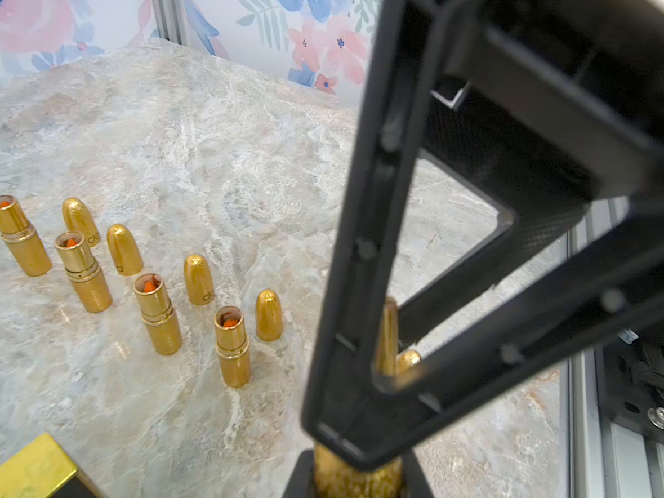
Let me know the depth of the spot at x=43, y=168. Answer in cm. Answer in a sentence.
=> From the viewpoint of this photo, the spot at x=43, y=168 is 40.7 cm away.
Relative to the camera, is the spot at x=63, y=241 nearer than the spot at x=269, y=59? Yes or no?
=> yes
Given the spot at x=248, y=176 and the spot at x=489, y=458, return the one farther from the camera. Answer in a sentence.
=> Measured from the camera, the farther of the spot at x=248, y=176 and the spot at x=489, y=458 is the spot at x=248, y=176.
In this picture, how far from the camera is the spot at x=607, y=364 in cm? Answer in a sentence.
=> From the lens, the spot at x=607, y=364 is about 27.6 cm away.
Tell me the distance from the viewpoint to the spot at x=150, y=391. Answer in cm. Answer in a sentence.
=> From the viewpoint of this photo, the spot at x=150, y=391 is 25.3 cm away.
